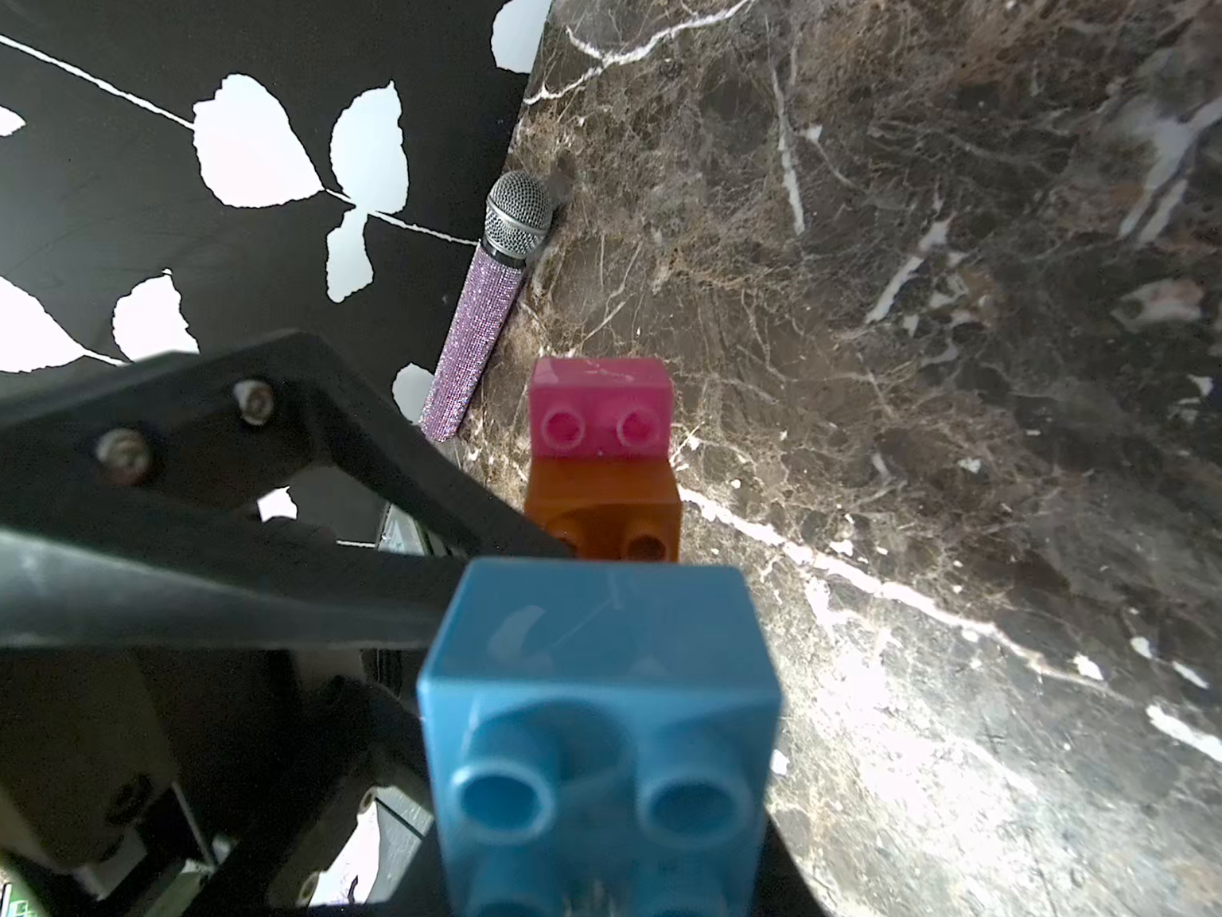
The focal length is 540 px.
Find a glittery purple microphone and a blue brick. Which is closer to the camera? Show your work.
Glittery purple microphone: pixel (491, 292), depth: about 42.8 cm
Blue brick: pixel (597, 706), depth: about 4.7 cm
Depths: 4.7 < 42.8
Answer: blue brick
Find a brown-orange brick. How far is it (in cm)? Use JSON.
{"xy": [605, 507], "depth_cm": 10.6}
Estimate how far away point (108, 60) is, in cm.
40.4
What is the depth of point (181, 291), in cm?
48.7
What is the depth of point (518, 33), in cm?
51.3
